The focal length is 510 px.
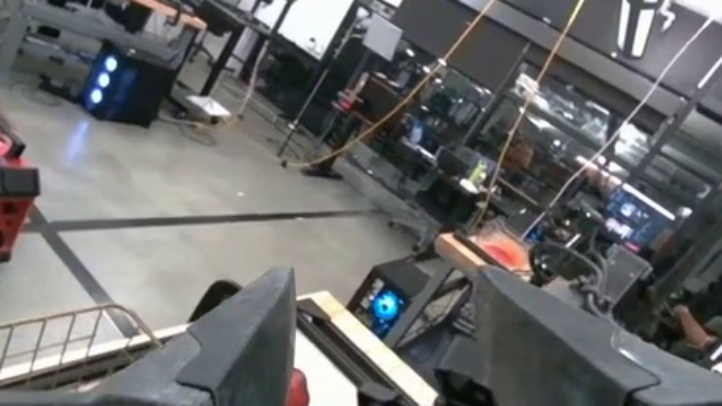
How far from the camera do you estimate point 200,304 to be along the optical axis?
0.82 meters

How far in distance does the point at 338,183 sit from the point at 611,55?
9.135 feet

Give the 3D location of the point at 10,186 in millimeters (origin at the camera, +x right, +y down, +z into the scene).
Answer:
(-1130, -53, 1582)

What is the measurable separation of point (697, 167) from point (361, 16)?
335.7cm

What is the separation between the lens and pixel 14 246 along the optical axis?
1.90 meters

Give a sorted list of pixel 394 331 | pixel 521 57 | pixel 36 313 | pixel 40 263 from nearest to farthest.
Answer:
pixel 36 313
pixel 40 263
pixel 394 331
pixel 521 57

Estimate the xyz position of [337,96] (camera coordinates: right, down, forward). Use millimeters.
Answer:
(-238, -1045, 5031)

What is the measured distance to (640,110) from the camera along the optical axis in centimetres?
465.6

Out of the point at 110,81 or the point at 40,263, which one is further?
the point at 110,81

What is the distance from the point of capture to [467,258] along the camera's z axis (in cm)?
209.0

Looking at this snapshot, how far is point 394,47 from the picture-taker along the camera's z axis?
5050 millimetres

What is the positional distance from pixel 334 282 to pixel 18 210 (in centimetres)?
191.8

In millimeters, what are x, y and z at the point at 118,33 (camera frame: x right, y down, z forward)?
(-1625, -1133, 3332)

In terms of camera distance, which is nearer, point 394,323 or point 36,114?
point 394,323

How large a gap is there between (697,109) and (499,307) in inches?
211.20

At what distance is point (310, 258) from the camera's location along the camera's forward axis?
333.1cm

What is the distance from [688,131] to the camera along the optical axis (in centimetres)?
455.6

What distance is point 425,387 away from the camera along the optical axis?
0.96 metres

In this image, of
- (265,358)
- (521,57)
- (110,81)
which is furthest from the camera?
(521,57)

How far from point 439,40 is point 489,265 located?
3.48 metres

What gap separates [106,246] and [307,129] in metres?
3.37

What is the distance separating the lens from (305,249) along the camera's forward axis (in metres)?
3.44

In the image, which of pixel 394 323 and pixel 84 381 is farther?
pixel 394 323
